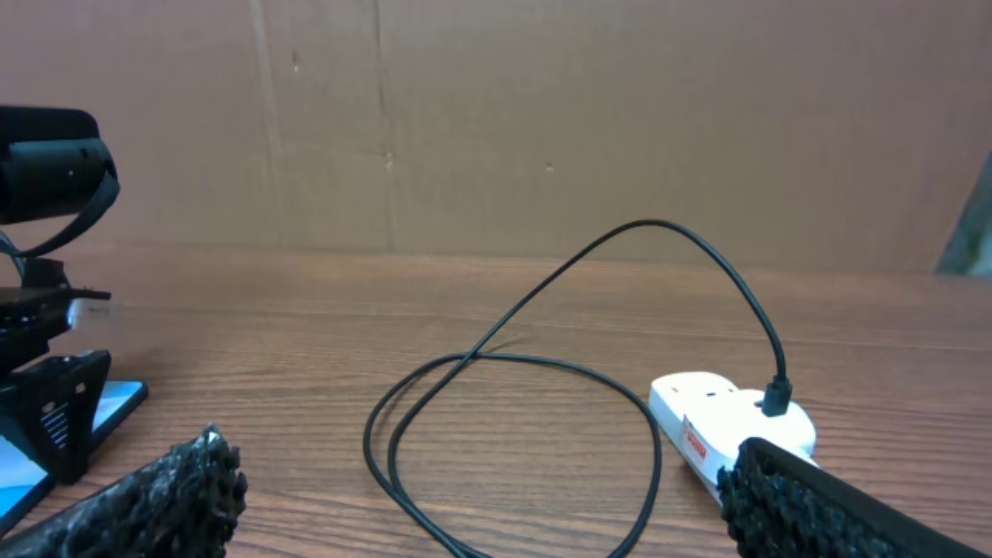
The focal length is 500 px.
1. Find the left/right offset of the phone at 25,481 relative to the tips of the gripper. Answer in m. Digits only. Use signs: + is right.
-0.285
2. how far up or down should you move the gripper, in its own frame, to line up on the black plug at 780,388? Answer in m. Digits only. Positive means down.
0.101
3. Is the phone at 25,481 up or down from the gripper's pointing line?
down
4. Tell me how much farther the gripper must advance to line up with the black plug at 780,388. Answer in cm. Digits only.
15.7
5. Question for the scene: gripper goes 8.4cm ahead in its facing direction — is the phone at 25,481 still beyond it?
Yes.
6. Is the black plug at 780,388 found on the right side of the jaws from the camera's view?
Yes.
